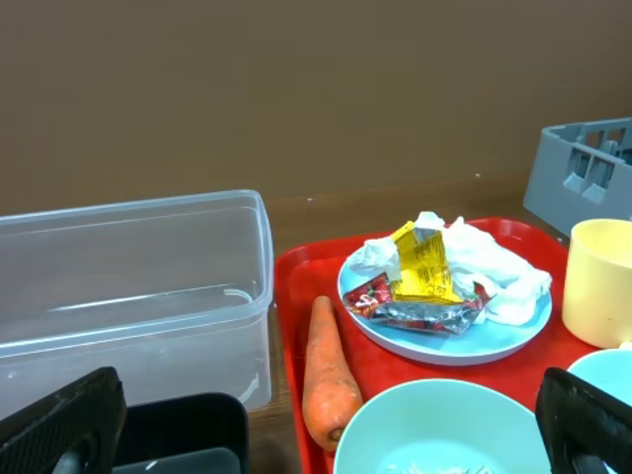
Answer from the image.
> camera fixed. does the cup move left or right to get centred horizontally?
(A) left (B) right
A
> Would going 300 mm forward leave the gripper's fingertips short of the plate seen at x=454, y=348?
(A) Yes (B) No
B
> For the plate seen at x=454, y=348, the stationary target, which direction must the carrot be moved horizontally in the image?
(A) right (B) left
A
